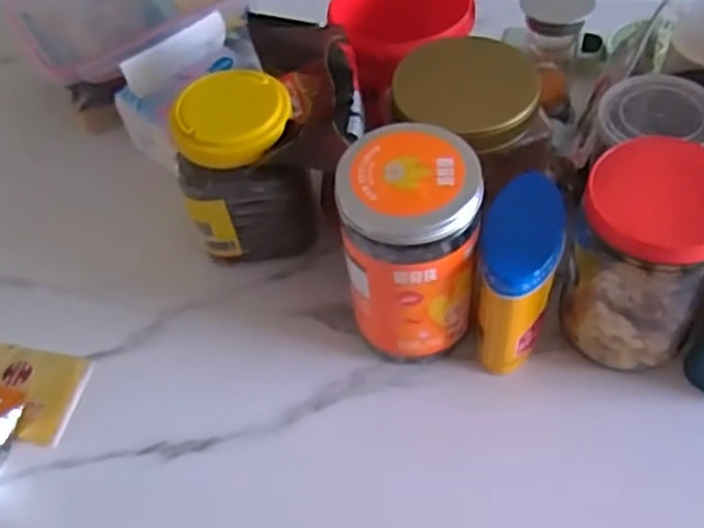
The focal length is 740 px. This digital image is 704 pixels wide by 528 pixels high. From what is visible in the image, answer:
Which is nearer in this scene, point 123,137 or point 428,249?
point 428,249

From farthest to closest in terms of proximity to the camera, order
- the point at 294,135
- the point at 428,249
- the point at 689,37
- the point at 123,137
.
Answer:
1. the point at 123,137
2. the point at 689,37
3. the point at 294,135
4. the point at 428,249

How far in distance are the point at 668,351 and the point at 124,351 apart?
1.410 ft

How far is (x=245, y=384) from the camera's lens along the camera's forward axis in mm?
605

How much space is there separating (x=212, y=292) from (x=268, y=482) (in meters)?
0.176

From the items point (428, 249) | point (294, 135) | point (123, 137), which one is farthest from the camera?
point (123, 137)

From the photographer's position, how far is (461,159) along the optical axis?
0.482 meters

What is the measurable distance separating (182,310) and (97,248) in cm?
12.1

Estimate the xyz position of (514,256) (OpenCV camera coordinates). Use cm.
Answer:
(10.8, -0.5, 49.0)

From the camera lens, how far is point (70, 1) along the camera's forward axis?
31.76 inches

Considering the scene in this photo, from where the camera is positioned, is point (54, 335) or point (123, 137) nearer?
point (54, 335)

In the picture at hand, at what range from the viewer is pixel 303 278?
65.3cm

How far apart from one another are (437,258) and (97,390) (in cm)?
30.7

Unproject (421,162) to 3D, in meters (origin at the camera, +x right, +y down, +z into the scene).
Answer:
(0.045, -0.066, 0.482)

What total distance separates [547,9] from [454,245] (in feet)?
0.969

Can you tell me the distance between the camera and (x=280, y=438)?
573 millimetres

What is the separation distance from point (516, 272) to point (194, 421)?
287 millimetres

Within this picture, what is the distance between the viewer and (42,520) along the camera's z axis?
536 mm

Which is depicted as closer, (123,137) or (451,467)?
(451,467)

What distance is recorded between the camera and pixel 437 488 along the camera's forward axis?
1.956 feet

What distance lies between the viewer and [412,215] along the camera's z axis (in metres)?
0.467

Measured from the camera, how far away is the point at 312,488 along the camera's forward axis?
576 mm

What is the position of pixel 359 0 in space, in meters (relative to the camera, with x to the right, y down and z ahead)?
(0.007, -0.244, 0.679)
